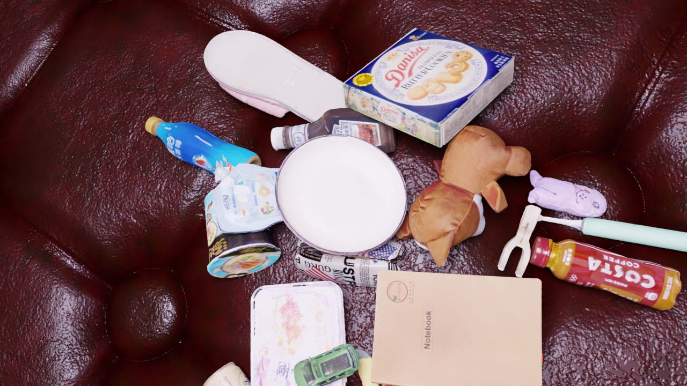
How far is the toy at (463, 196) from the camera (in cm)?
70.0
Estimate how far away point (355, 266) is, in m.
0.70
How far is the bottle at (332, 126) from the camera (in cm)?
77.9
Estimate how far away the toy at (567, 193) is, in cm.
69.4
